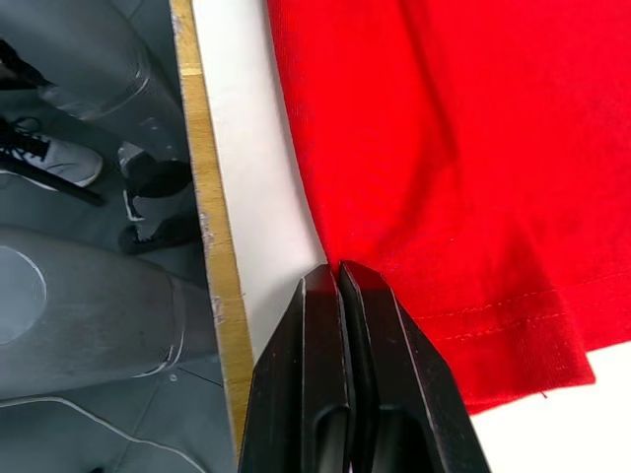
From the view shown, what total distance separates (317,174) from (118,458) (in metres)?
0.908

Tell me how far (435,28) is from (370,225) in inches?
2.85

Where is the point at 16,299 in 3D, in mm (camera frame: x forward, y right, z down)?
(207, -163, 36)

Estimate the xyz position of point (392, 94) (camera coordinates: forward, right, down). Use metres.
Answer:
(0.119, 0.024, -0.043)

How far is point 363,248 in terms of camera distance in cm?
10.2

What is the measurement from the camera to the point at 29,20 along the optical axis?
26.3 centimetres

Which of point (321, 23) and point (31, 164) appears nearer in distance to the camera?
point (321, 23)

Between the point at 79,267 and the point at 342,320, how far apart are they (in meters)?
0.222

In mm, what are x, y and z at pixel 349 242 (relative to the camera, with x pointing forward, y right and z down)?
(102, 9, 2)

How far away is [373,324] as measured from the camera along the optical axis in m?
0.069

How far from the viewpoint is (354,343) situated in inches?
2.80

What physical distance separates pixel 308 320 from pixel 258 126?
0.224 ft

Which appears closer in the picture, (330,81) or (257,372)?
(257,372)

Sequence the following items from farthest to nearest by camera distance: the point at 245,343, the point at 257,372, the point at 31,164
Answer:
the point at 31,164 → the point at 245,343 → the point at 257,372

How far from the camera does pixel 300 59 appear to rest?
0.399 ft

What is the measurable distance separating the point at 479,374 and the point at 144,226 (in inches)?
33.64

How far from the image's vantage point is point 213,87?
4.80 inches

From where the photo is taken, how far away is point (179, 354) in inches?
13.56

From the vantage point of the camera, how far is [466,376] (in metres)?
0.091

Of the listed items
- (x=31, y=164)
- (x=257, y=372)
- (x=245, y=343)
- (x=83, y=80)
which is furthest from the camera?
(x=31, y=164)

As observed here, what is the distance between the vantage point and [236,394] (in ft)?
0.308

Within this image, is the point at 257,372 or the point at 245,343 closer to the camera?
the point at 257,372

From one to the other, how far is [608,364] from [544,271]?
27mm
